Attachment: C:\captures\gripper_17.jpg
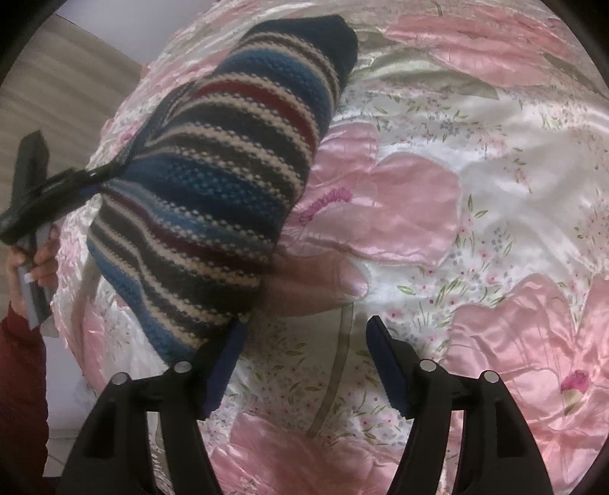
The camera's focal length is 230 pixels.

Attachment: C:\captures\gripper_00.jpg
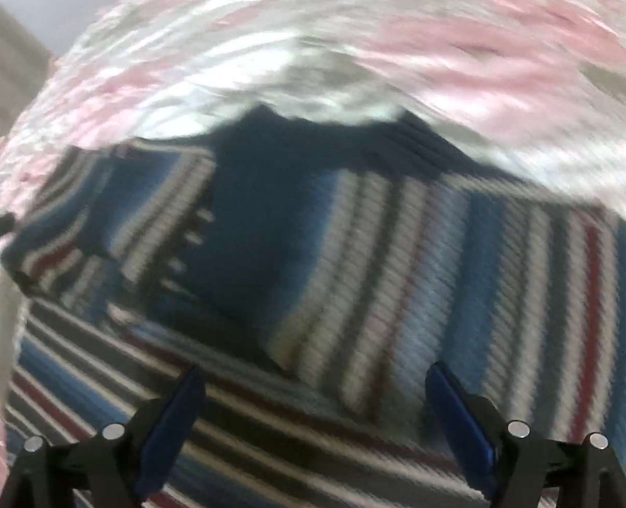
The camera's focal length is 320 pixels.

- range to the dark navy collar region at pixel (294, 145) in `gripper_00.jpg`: 22.5 centimeters
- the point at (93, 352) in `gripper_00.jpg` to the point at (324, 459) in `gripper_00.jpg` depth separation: 5.6 centimeters
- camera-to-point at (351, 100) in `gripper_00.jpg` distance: 23.2 centimeters
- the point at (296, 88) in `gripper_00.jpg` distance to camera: 25.4 centimeters
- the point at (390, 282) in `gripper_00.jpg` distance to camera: 17.0 centimeters
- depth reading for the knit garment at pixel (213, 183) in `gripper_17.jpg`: 10.8 centimeters
